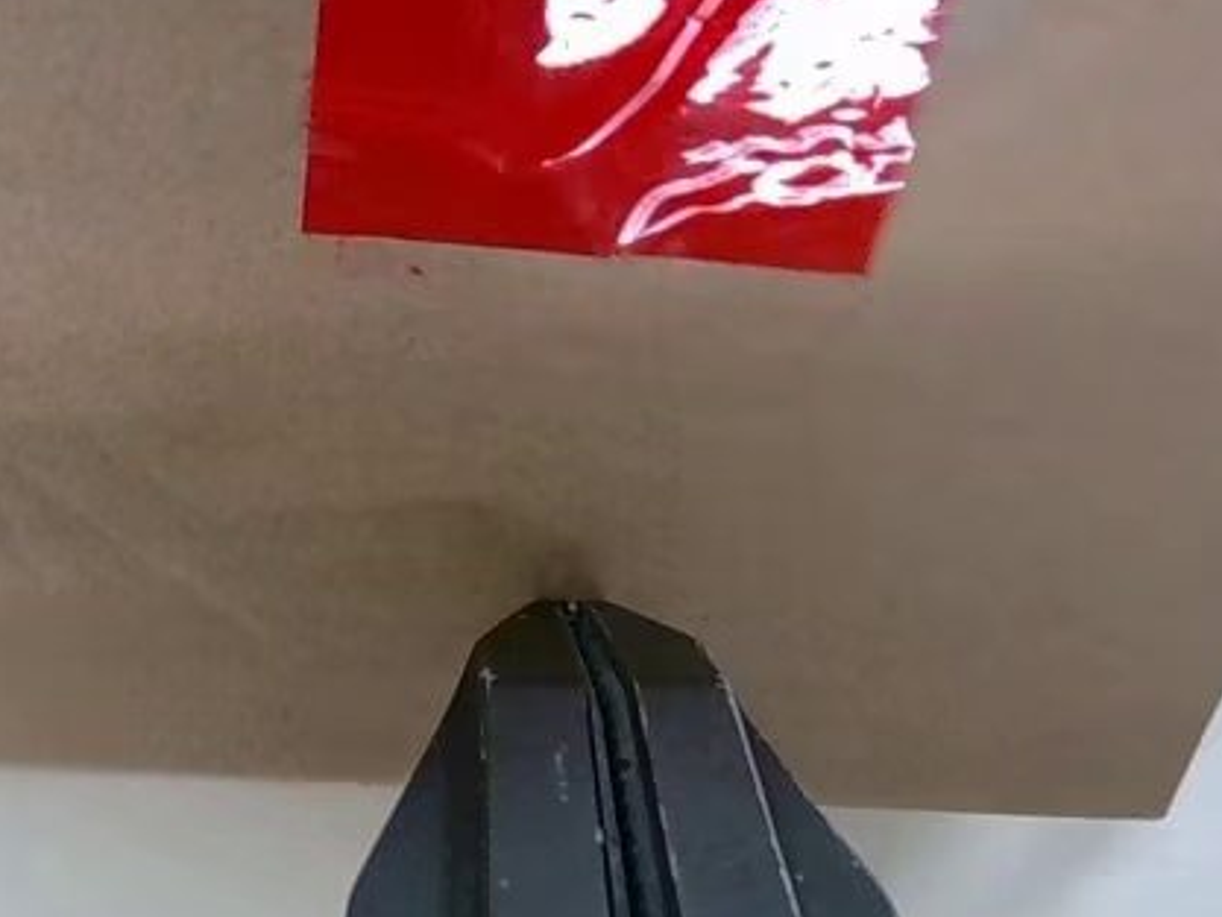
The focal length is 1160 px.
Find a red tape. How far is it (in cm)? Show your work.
Location: (631, 48)
Edges: (317, 15), (928, 61)
Apparent size = √((928 - 317)² + (61 - 15)²) = 613 px
Real size ≈ 4.3 cm
Distance = focal length · real size / apparent size = 1160 · 4.3 / 613 = 8.1 cm
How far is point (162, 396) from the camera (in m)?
0.09
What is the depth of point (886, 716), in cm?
10.3
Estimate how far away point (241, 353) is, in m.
0.09
